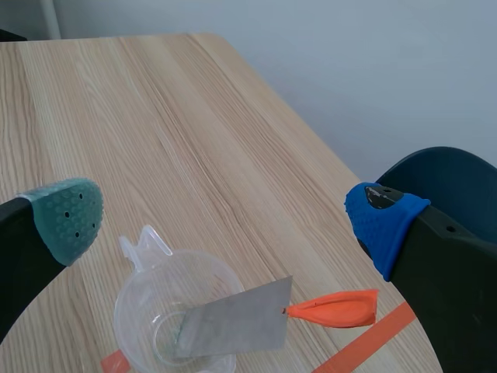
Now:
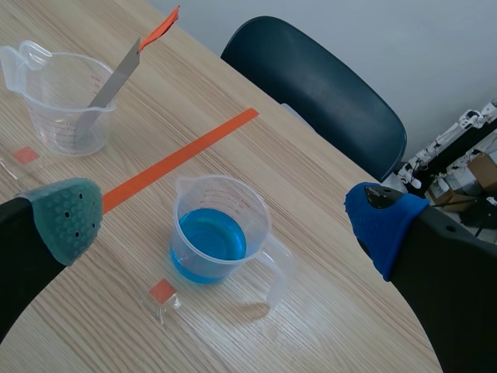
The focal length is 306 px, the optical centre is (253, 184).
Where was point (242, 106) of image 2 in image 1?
hidden
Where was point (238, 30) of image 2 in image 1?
[405, 158]
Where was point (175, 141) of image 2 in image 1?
[305, 356]
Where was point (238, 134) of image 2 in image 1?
[396, 347]
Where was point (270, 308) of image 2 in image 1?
out of view
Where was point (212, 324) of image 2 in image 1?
out of view
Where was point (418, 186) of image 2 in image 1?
out of view
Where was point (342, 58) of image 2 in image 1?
out of view
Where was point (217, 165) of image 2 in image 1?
out of view
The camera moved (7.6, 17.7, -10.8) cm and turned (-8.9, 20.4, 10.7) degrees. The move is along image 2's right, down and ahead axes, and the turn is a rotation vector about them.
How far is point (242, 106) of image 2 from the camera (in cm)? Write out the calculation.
In image 1: hidden, so can't triangulate
Estimated depth ~ 52.8 cm
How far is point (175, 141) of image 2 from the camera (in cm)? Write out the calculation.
In image 1: (305, 356)
Lens distortion: small
Corrected for the turn = (305, 356) rotated by (8.9, -20.4, -10.7) degrees = (220, 295)
Shift in y = 295 - 141 = 154 px
Pixels from centre = 295 - 184 = 111 px
Depth = (focal length * move down - pixels from centre * move ahead) / shift = (306 * 17.7 - 111 * (-10.8)) / 154 = (5416.2 - (-1198.8)) / 154 = 6615 / 154 = 43.0 cm
